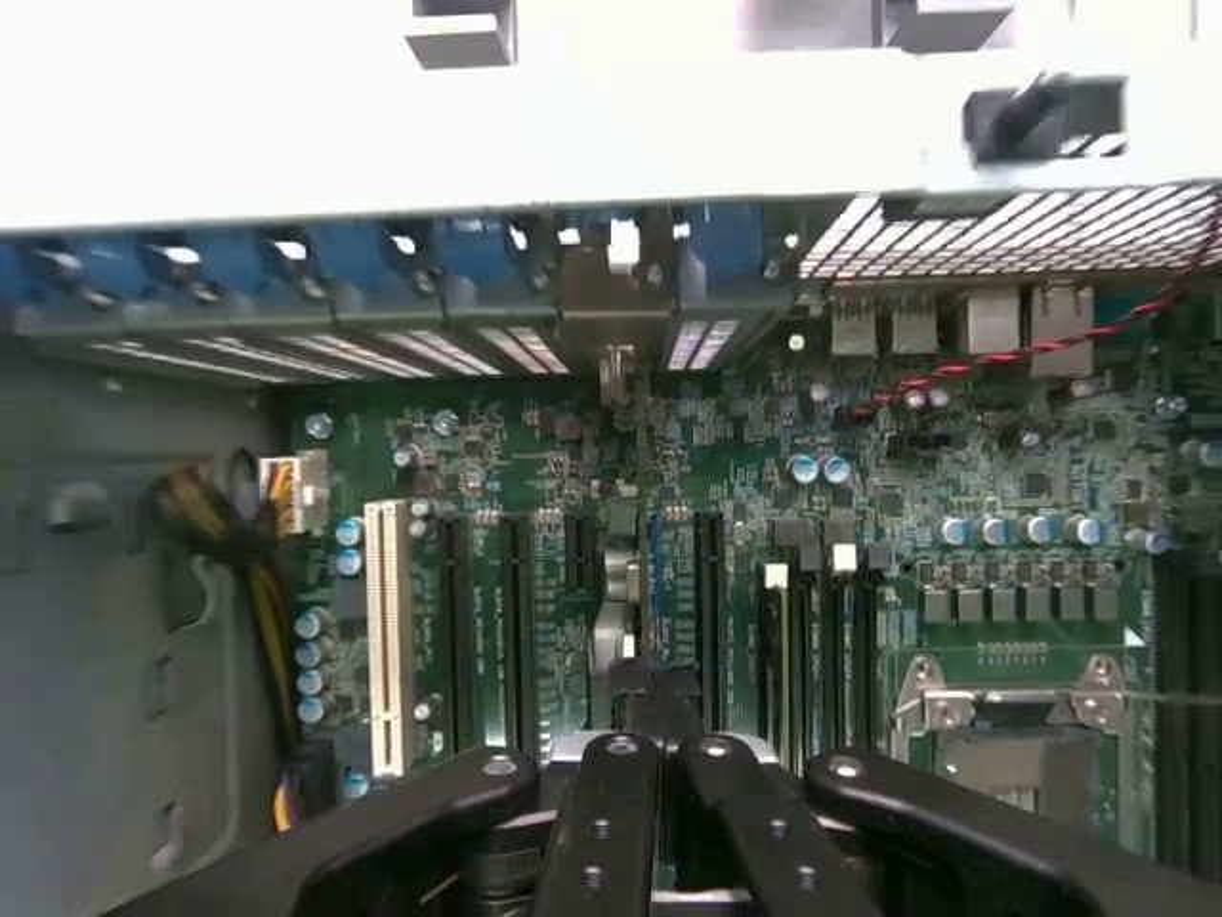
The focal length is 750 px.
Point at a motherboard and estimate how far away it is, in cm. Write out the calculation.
Pixel: (898, 553)
Opposite edges: (300, 539), (1154, 577)
Span in pixels = sqrt((1154 - 300)^2 + (577 - 539)^2) = 855 px
Physical span: about 27.4 cm
Distance from the camera = focal length * physical span / span in pixels = 750 * 27.4 / 855 = 24.0 cm
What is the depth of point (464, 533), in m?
0.243
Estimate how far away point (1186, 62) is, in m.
0.089
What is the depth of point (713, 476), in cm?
24.1
